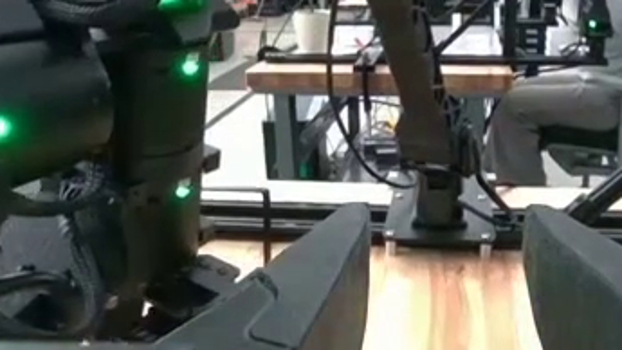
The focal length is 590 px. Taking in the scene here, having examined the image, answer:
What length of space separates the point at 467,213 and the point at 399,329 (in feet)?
0.651

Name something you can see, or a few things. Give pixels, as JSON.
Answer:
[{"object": "person", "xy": [615, 17]}]

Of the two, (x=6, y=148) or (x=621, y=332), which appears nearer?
(x=621, y=332)

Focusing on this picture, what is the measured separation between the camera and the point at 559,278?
82 millimetres

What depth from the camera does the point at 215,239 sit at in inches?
29.32

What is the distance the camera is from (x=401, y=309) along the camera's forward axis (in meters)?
0.575

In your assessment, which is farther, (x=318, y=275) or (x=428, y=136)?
(x=428, y=136)

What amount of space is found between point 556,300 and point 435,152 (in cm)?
55.8

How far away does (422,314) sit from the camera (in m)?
0.561

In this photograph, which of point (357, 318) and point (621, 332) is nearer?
point (621, 332)

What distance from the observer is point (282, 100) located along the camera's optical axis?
1847 millimetres

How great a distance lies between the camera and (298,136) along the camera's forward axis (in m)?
1.948

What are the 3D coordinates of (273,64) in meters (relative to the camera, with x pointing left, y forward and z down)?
(0.107, 1.758, -0.332)

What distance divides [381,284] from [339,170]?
5.769ft

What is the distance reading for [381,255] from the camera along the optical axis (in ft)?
2.207

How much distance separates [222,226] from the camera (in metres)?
0.746

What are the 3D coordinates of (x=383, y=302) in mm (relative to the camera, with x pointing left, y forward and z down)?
(-74, 591, 126)

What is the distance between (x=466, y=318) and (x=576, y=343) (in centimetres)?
49.9
